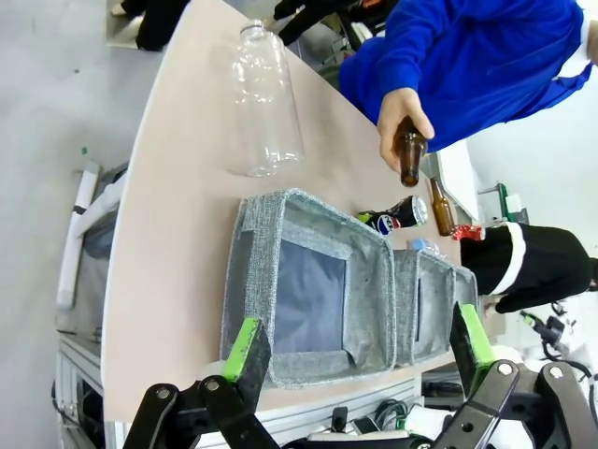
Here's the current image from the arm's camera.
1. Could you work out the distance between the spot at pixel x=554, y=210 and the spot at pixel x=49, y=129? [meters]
3.605 meters.
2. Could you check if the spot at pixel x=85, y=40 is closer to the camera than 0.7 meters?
Nope.
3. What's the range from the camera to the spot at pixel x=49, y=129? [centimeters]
88.7 centimeters.
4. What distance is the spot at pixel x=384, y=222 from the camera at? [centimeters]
60.9 centimeters.
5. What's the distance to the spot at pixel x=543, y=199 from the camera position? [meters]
2.501 meters.
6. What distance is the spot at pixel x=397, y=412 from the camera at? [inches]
35.2 inches.
